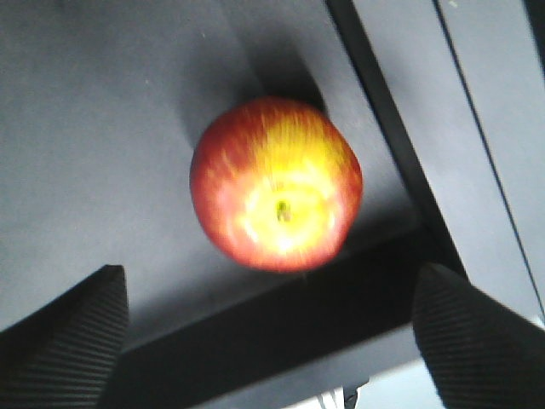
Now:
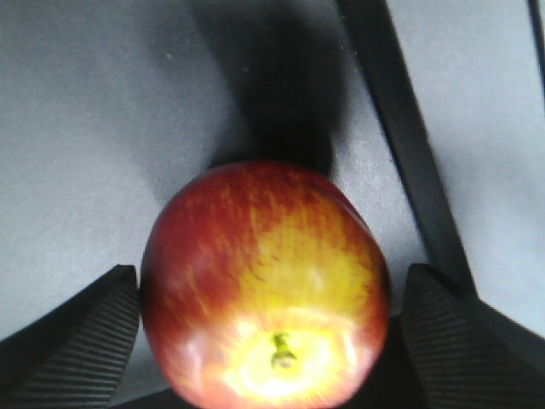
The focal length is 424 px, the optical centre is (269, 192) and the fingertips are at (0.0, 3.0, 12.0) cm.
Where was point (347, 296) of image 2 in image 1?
[325, 166]
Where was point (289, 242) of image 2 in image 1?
[286, 132]
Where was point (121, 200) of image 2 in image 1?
[168, 142]
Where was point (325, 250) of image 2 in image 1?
[310, 138]
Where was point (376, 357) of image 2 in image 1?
[348, 217]
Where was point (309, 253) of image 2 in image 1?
[299, 139]
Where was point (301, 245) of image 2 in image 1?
[294, 134]
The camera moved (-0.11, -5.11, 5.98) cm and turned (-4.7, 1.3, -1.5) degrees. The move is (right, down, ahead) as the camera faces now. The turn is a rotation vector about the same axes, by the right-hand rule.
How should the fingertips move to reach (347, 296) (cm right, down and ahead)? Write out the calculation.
In image 1: (325, 166)
Lens distortion: small
Corrected for the turn = (325, 166) rotated by (4.7, -1.3, 1.5) degrees = (317, 132)
Parallax in y = 132 - 296 = -164 px
Pixels from centre = 132 - 192 = -60 px
Depth = (focal length * move down - pixels from centre * move ahead) / parallax = (424 * (-5.11) - (-60) * 5.98) / (-164) = (-2166.64 - (-358.8)) / (-164) = -1807.84 / (-164) = 11.0 cm
Right of the camera = (x - centre x) * depth / focal length = (347 - 269) * 11.0 / 424 = 2.0 cm
Down from the camera = (y - centre y) * depth / focal length = (296 - 192) * 11.0 / 424 = 2.7 cm
Offset = (right, down, depth) - fingertips = (2.0, 2.7, 11.0) - (0.0, 3.0, 12.0) = (2.0, -0.3, -1.0) cm
Between the fingers? yes
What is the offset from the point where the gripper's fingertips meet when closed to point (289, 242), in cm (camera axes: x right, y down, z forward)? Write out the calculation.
In image 1: (286, 132)
Lens distortion: small
Corrected for the turn = (286, 132) rotated by (4.7, -1.3, 1.5) degrees = (279, 96)
Parallax in y = 96 - 242 = -146 px
Pixels from centre = 96 - 192 = -96 px
Depth = (focal length * move down - pixels from centre * move ahead) / parallax = (424 * (-5.11) - (-96) * 5.98) / (-146) = (-2166.64 - (-574.08)) / (-146) = -1592.56 / (-146) = 10.9 cm
Right of the camera = (x - centre x) * depth / focal length = (289 - 269) * 10.9 / 424 = 0.5 cm
Down from the camera = (y - centre y) * depth / focal length = (242 - 192) * 10.9 / 424 = 1.3 cm
Offset = (right, down, depth) - fingertips = (0.5, 1.3, 10.9) - (0.0, 3.0, 12.0) = (0.5, -1.7, -1.1) cm
Between the fingers? no
